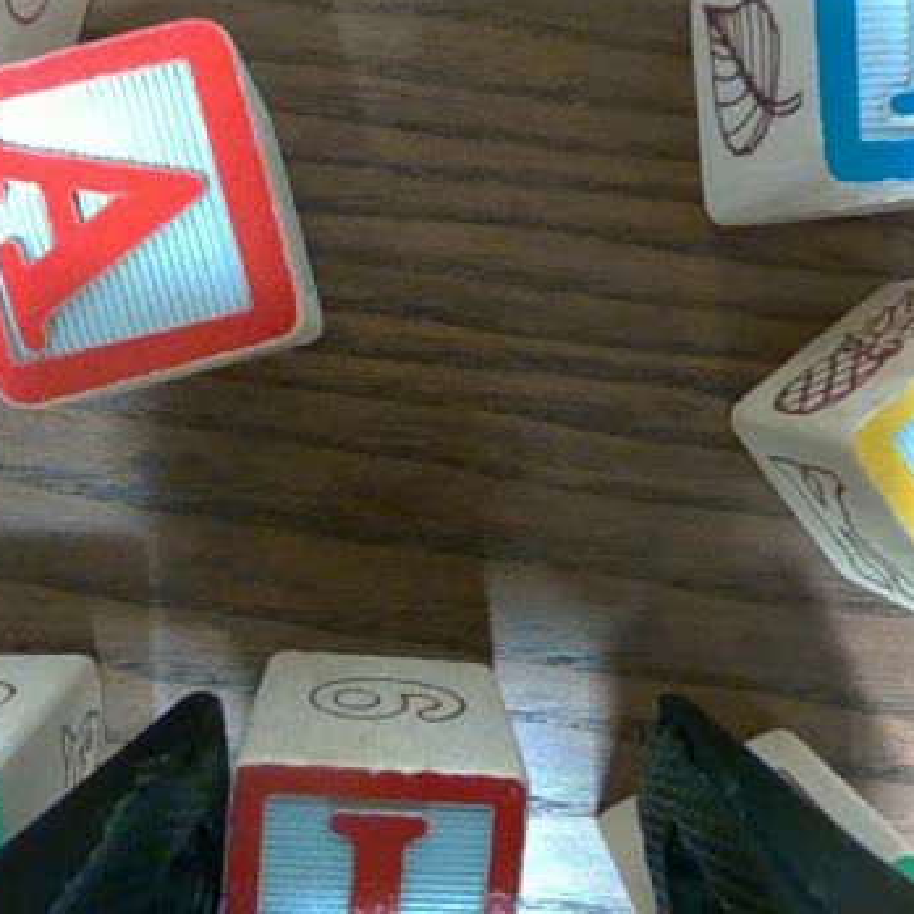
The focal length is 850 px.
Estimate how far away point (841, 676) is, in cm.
11.7
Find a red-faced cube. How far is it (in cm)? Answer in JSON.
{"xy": [98, 145], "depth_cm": 7.5}
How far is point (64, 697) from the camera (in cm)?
9.9
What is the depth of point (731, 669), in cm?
11.6
